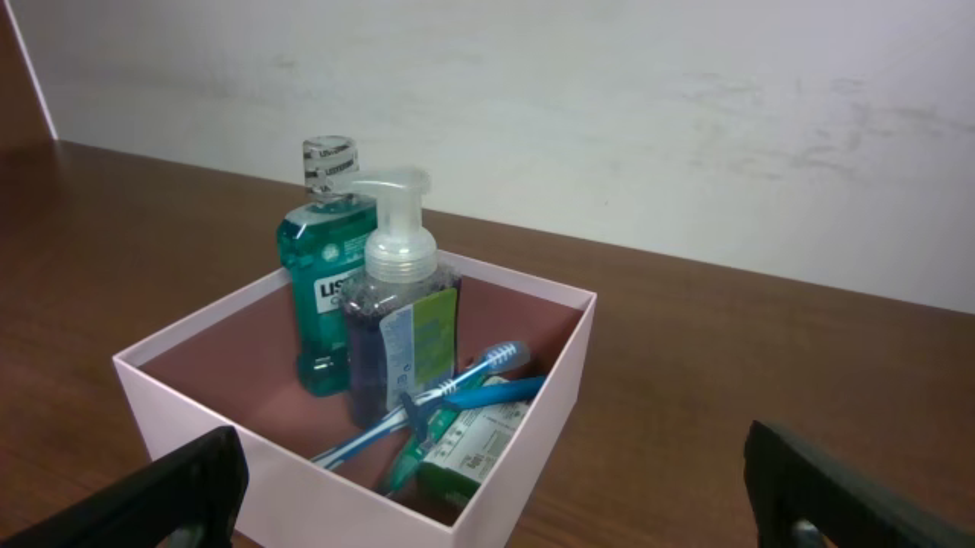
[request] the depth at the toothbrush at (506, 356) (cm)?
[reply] about 34.4 centimetres
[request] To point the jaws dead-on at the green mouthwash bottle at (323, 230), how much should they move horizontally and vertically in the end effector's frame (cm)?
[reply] left: 9.8 centimetres, down: 3.0 centimetres
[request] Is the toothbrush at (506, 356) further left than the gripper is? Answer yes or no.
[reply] no
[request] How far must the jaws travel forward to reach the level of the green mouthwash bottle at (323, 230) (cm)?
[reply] about 21.0 centimetres
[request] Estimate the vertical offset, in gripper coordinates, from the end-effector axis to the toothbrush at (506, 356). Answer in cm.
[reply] down: 12.5 centimetres
